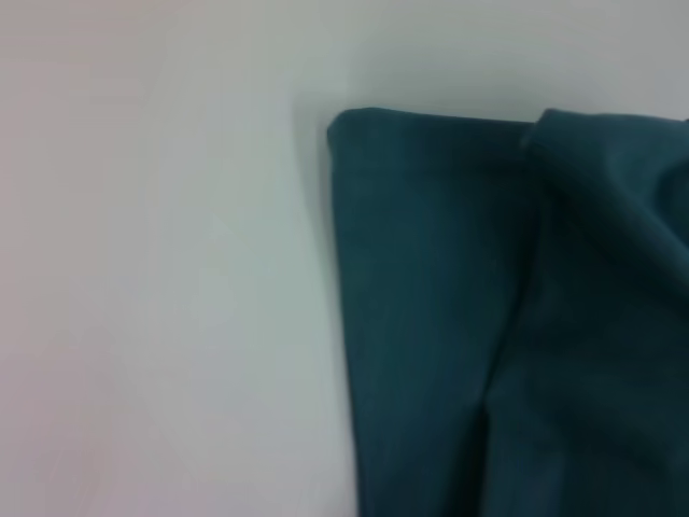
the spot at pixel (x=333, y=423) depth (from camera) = 19 centimetres
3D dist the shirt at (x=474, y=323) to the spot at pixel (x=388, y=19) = 12 centimetres
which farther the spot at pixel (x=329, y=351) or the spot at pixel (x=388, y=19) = the spot at pixel (x=388, y=19)
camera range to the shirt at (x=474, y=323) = 22 centimetres
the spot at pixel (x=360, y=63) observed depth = 24 centimetres
